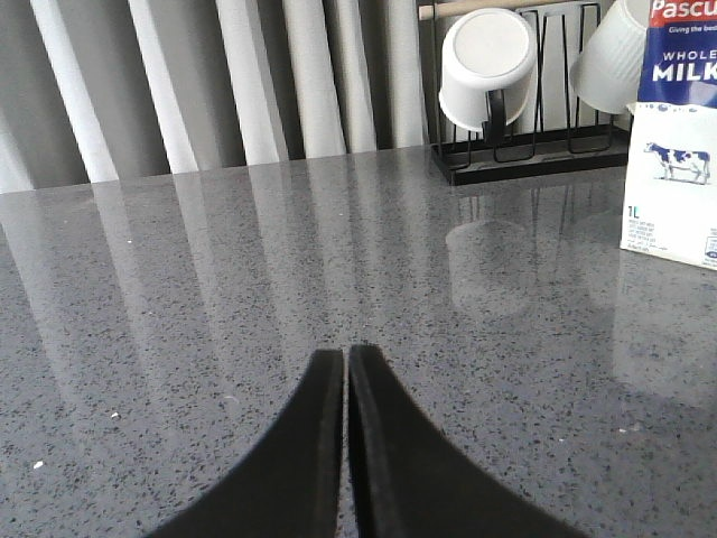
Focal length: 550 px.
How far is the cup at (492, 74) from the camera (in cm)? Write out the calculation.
True span ≈ 8.6 cm
Opposite edges: (443, 64), (529, 83)
Apparent span = sqrt((529 - 443)^2 + (83 - 64)^2) = 88 px
Distance from the camera = focal length * true span / apparent span = 550 * 8.6 / 88 = 53.8 cm
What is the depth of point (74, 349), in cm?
36.8
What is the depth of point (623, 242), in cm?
40.4
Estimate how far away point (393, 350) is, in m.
0.323
